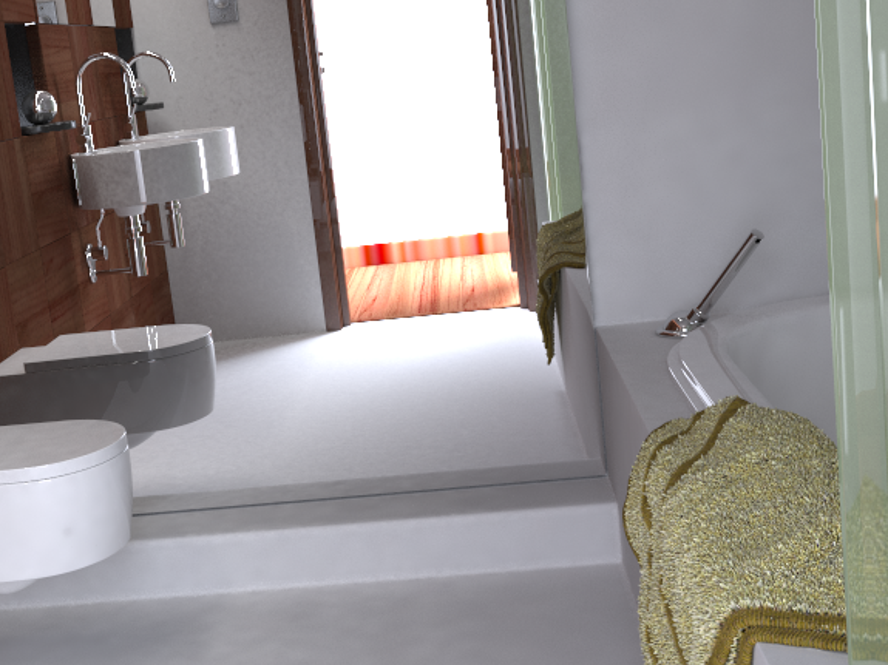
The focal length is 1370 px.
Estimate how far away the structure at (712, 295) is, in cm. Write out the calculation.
Edge pixels: (763, 235), (669, 336)
Actual size ≈ 27.0 cm
Size in pixels = √((763 - 669)² + (336 - 235)²) = 138 px
Depth = focal length · actual size / size in pixels = 1370 · 27.0 / 138 = 268.0 cm
